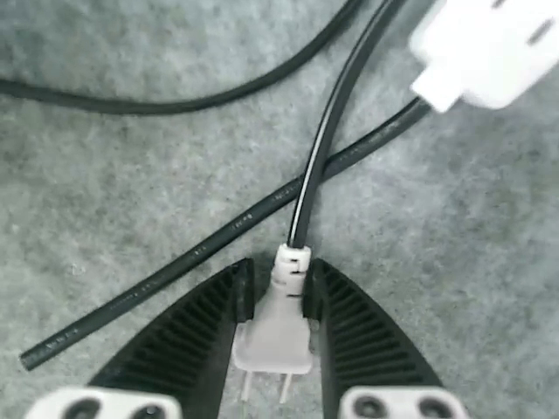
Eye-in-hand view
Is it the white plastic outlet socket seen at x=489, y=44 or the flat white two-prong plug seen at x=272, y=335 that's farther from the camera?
The flat white two-prong plug
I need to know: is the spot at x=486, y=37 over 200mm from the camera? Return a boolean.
False
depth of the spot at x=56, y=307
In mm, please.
132mm
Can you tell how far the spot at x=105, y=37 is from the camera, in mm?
111mm
